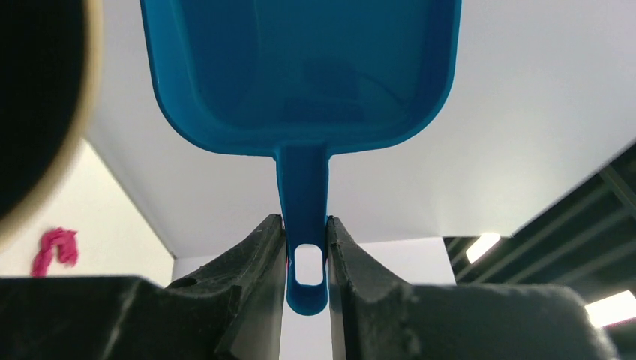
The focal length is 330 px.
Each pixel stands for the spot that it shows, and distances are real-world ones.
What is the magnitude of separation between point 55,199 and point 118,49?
259mm

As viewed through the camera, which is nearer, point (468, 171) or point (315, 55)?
point (315, 55)

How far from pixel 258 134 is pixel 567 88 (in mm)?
729

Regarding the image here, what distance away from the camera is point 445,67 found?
0.414 ft

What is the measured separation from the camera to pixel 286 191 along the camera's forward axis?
13.3 cm

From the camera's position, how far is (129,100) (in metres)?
0.571

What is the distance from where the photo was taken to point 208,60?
0.139m

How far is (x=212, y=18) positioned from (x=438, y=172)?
0.755 meters

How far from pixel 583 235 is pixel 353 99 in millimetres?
3070

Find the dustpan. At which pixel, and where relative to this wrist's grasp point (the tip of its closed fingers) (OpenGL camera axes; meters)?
(300, 67), offset (-0.002, 0.067, 0.011)

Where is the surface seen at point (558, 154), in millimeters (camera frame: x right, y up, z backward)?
(601, 75, -796)

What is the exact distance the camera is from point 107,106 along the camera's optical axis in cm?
57.3

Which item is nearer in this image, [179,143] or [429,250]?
[179,143]

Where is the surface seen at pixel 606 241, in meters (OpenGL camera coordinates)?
(2.058, -0.409, -2.273)

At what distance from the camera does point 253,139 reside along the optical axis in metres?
0.140

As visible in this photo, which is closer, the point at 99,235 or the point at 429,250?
the point at 99,235

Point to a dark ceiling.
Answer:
(540, 226)

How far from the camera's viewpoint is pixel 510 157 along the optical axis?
0.789 m

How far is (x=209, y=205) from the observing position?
33.62 inches
